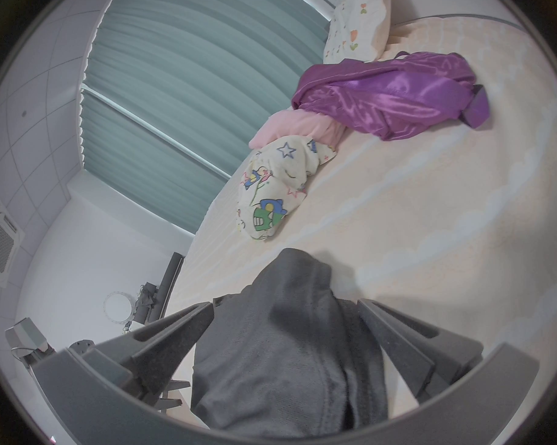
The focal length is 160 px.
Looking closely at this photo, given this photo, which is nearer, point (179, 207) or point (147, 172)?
point (147, 172)

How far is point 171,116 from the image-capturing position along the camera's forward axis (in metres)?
1.224

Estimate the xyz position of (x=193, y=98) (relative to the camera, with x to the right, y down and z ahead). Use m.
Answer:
(-0.787, -1.150, 1.119)

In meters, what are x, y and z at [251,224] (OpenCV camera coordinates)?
(-0.040, 0.003, 0.230)

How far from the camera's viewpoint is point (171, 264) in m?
2.241

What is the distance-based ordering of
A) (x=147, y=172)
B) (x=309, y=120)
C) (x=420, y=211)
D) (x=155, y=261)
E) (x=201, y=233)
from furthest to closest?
(x=155, y=261) > (x=147, y=172) > (x=201, y=233) > (x=309, y=120) > (x=420, y=211)

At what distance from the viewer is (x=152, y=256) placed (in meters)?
2.112

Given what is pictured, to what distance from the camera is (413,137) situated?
0.124 metres

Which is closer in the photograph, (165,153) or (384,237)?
(384,237)

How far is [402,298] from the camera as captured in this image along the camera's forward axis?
0.266 ft

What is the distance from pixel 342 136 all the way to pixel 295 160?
0.101 m

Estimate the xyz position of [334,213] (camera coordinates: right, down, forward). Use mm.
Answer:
(64, -10, 174)

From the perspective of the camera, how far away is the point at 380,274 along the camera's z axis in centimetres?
10.2

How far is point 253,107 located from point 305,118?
53.65 inches

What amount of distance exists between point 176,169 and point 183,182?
0.194 meters

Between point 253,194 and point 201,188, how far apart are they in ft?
6.529

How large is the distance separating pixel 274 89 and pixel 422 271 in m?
1.546

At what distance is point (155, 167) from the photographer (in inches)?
65.67

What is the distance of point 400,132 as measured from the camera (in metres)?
0.135

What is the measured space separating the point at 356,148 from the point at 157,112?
196.4cm

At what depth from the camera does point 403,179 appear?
119mm

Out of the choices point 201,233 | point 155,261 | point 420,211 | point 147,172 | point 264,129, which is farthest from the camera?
point 155,261

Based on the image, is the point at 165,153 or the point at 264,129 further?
the point at 165,153
